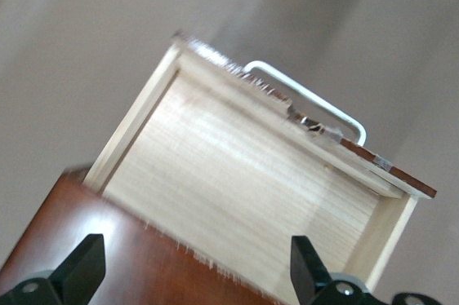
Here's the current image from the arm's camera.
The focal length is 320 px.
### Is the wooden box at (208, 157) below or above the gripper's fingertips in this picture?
Above

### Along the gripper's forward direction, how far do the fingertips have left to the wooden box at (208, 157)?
Approx. 0.25 m

